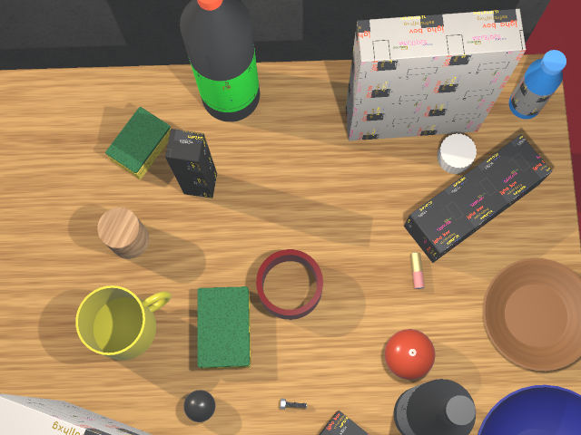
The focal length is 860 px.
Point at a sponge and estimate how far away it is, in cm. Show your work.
Location: (139, 142)
Endpoints: (121, 167), (158, 117)
Size in the image = sqrt((158 - 121)**2 + (167 - 117)**2) = 62 px
Actual size ~ 8.9 cm
Distance = focal length * actual size / size in the image = 860 * 8.9 / 62 = 123.5 cm
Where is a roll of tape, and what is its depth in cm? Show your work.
Location: (282, 258)
Endpoints: (289, 249), (289, 319)
Size in the image = 319 - 249 = 70 px
Actual size ~ 9.5 cm
Distance = focal length * actual size / size in the image = 860 * 9.5 / 70 = 116.7 cm
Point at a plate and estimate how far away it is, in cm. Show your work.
Location: (535, 314)
Endpoints: (531, 258), (531, 369)
Size in the image = 369 - 258 = 111 px
Actual size ~ 15.3 cm
Distance = focal length * actual size / size in the image = 860 * 15.3 / 111 = 118.5 cm
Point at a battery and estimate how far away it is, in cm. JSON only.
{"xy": [417, 271], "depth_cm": 120.4}
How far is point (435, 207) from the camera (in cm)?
117.0
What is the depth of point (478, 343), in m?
1.193
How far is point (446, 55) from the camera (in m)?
0.992
